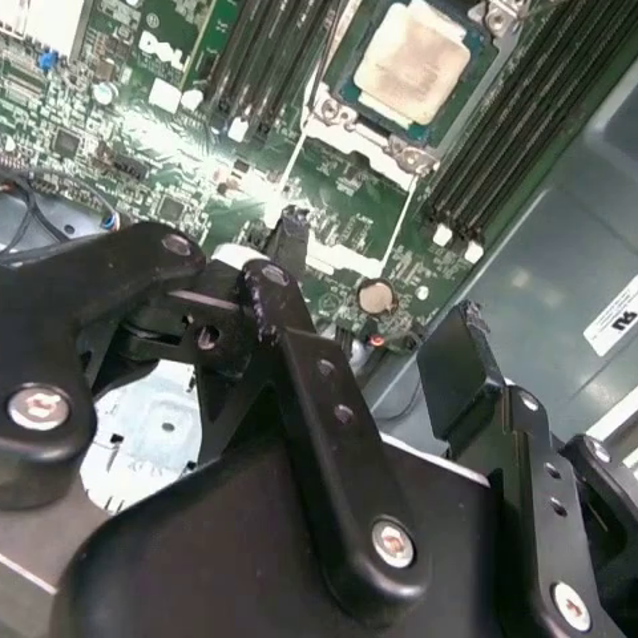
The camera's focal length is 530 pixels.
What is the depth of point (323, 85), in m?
0.246
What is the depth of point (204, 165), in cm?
26.9
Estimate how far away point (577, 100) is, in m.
0.252
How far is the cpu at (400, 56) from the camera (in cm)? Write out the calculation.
Physical size ≈ 4.4 cm
Endpoints: (371, 38), (453, 89)
Apparent size = √((453 - 371)² + (89 - 38)²) = 97 px
Depth = focal length × physical size / apparent size = 530 × 4.4 / 97 = 24.0 cm
